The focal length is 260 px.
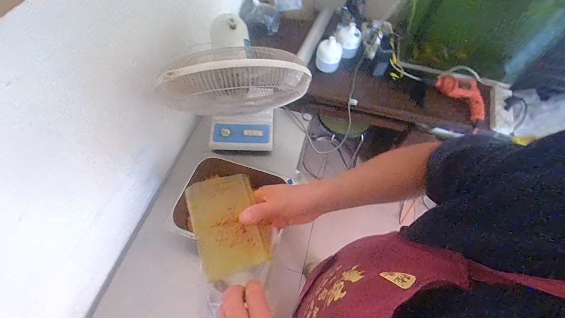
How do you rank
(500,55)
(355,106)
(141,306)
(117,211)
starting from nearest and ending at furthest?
(141,306)
(117,211)
(355,106)
(500,55)

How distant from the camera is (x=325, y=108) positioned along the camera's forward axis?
3.888 ft

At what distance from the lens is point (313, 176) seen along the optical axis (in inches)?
66.62

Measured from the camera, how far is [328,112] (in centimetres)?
120.6

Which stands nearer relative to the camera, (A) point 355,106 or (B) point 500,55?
(A) point 355,106

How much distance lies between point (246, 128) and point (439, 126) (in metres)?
0.828

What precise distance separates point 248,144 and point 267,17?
660 mm

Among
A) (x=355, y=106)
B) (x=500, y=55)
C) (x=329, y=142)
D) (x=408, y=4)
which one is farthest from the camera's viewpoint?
(x=329, y=142)

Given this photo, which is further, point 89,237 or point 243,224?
point 89,237

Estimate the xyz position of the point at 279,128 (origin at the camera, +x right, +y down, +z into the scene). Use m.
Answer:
(-0.014, -0.136, 1.145)

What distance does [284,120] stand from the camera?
1.115 m

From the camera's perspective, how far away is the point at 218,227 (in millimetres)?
339

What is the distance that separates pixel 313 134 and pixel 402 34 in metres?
0.878

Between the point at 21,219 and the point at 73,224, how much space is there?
4.53 inches

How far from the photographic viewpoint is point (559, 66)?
127.5cm

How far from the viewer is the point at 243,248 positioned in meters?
0.335

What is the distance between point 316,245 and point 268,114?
80.0 centimetres

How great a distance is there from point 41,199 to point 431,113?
1.416 metres

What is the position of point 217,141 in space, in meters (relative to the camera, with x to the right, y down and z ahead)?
(-0.242, -0.063, 0.958)

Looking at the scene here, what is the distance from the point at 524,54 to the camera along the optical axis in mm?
1209

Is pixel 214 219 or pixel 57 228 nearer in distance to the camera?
pixel 214 219

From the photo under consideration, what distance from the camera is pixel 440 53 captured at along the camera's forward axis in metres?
1.365

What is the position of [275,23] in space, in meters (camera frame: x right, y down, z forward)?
(-0.034, -0.653, 1.249)
